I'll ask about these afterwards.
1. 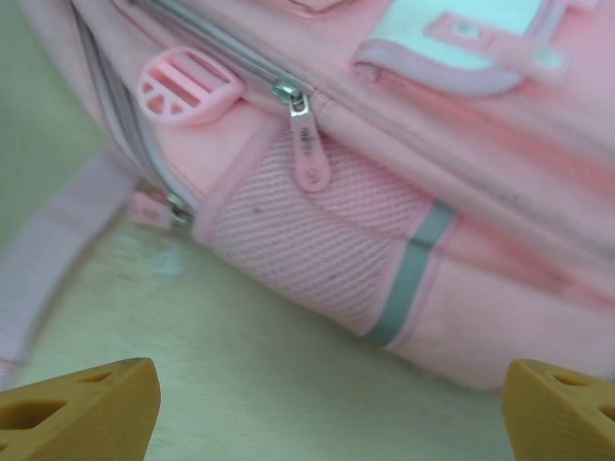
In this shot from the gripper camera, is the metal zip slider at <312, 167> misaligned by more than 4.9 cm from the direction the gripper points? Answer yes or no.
No
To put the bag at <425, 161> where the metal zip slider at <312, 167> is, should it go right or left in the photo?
Left
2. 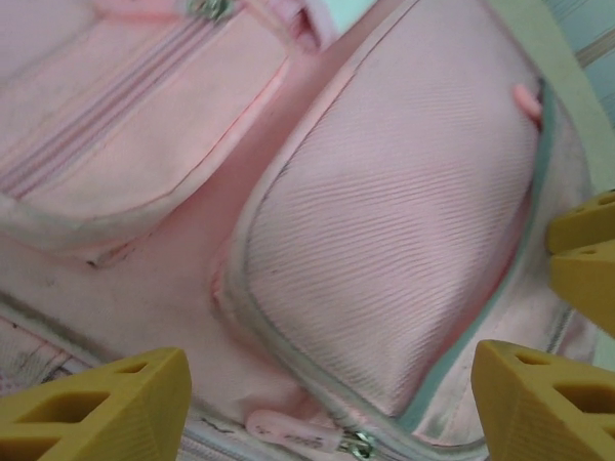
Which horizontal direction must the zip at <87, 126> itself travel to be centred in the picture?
Right
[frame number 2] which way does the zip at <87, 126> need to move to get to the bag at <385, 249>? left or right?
Right
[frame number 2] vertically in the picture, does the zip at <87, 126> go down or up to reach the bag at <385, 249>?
Down
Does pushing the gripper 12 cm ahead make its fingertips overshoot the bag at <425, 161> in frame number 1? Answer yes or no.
Yes
